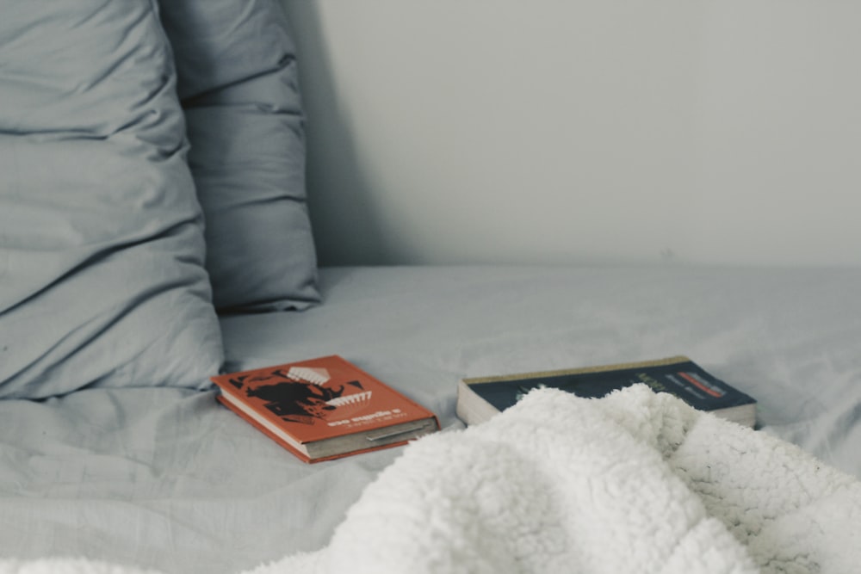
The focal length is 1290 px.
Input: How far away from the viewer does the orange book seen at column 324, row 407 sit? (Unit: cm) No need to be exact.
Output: About 104 centimetres
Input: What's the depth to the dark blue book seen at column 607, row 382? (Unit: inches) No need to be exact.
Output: About 42 inches
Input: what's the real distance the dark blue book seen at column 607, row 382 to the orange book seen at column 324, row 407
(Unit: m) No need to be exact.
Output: About 0.24 metres
